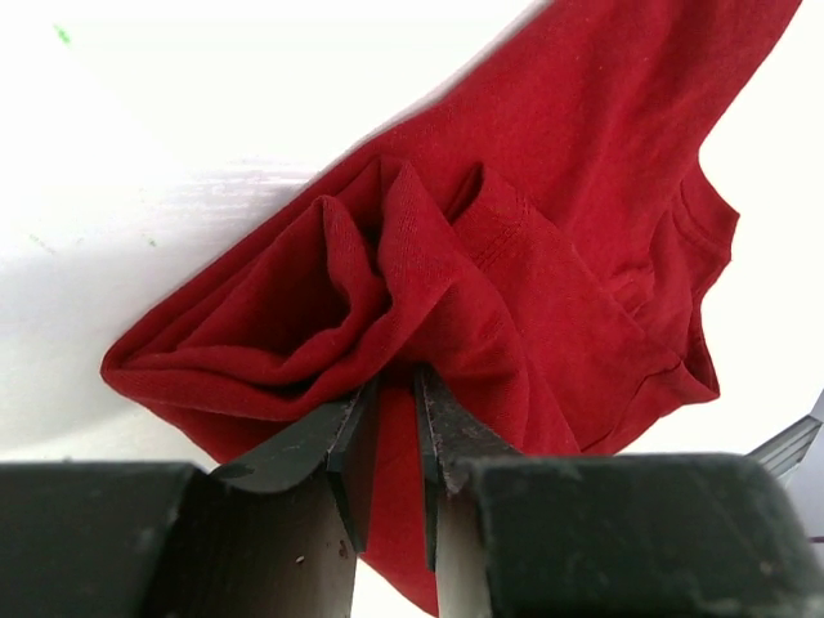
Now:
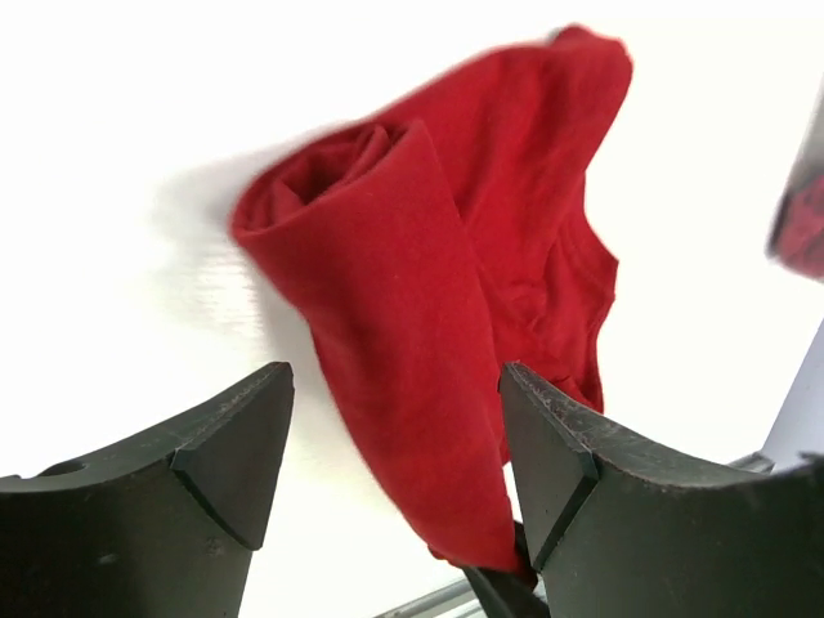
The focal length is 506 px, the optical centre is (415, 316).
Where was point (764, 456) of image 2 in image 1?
[813, 417]
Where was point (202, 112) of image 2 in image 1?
[30, 222]
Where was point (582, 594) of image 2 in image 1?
on the gripper
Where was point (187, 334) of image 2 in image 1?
hidden
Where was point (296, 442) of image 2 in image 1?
hidden
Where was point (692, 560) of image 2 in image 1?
on the gripper
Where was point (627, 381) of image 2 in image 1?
hidden
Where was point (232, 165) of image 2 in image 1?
[105, 286]
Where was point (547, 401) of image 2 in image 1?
on the gripper
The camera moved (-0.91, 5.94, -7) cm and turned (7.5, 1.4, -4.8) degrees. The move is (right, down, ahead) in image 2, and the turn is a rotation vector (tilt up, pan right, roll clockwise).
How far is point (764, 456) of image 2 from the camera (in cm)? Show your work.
In image 1: (813, 417)
Lens distortion: small
With the camera's turn undone = (813, 417) rotated by (-7.5, -1.4, 4.8) degrees = (796, 519)
Parallax in y = 519 - 456 = 63 px
Pixels from centre = 519 - 316 = 203 px
Depth = (focal length · move down - pixels from centre · move ahead) / parallax = (506 · 5.94 - 203 · (-7)) / 63 = (3005.64 - (-1421)) / 63 = 4426.64 / 63 = 70.3 cm
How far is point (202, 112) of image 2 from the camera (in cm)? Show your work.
In image 1: (30, 222)
Lens distortion: small
With the camera's turn undone = (30, 222) rotated by (-7.5, -1.4, 4.8) degrees = (25, 256)
Parallax in x = 25 - 202 = -177 px
Pixels from centre = 25 - 415 = -390 px
Depth = (focal length · move right - pixels from centre · move ahead) / parallax = (506 · (-0.91) - (-390) · (-7)) / (-177) = (-460.46 - 2730) / (-177) = -3190.46 / (-177) = 18.0 cm
